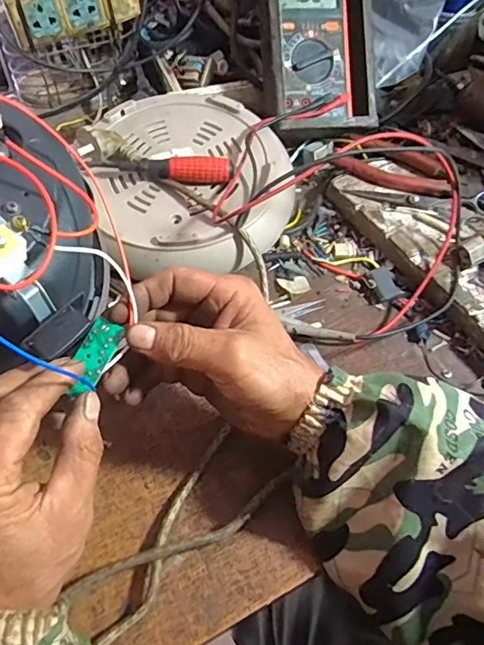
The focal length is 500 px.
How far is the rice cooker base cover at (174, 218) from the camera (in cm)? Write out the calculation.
Edges: (100, 186), (293, 186)
Actual size ≈ 18.8 cm
Size in pixels = 293 − 100 = 193 px
Depth = focal length × actual size / size in pixels = 500 × 18.8 / 193 = 48.7 cm
